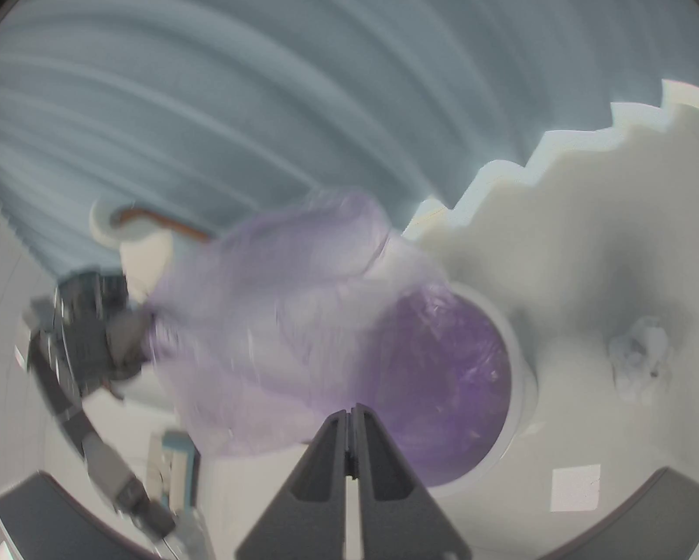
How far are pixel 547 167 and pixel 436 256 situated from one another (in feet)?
1.15

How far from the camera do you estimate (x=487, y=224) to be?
0.47 meters

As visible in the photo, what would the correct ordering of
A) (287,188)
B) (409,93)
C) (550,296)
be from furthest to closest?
(287,188) > (409,93) > (550,296)

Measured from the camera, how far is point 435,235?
60.0 cm

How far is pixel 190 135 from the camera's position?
18.49 inches

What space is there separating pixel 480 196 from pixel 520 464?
584 millimetres

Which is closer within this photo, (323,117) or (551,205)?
(551,205)

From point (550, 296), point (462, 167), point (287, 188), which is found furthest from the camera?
point (287, 188)

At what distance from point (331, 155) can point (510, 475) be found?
73.3 cm

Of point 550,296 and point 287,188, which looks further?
point 287,188

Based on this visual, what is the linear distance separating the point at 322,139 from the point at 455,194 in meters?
0.35

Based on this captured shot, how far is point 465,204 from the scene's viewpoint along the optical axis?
1.794 ft

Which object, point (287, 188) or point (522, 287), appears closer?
point (522, 287)

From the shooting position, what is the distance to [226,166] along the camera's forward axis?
0.54m

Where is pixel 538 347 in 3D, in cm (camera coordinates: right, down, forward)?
(31.4, 10.5, 29.3)

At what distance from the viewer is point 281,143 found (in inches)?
18.39

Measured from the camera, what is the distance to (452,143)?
0.46 metres

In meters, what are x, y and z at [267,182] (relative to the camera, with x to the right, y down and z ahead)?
(-0.229, -0.274, 0.593)

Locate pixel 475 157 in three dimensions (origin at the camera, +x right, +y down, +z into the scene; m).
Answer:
(0.309, -0.310, 0.481)

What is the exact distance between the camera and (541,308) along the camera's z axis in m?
0.31

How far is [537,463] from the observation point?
209 millimetres

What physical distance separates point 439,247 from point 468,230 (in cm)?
8.8

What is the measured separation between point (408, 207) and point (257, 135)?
0.44 m
